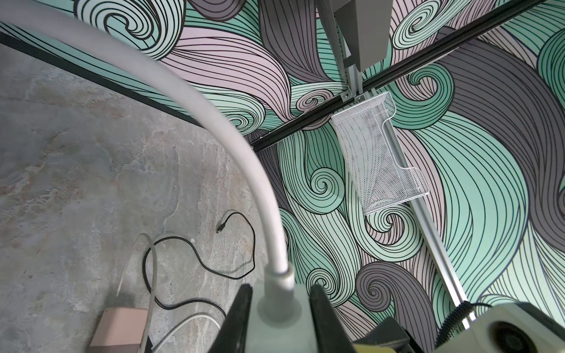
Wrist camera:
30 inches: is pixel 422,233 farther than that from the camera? nope
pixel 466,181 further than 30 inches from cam nope
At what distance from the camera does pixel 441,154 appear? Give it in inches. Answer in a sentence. Pixel 441,154 has a depth from the camera of 21.0 inches.
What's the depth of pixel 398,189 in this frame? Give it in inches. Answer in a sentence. Measured from the camera, pixel 398,189 is 21.0 inches away.
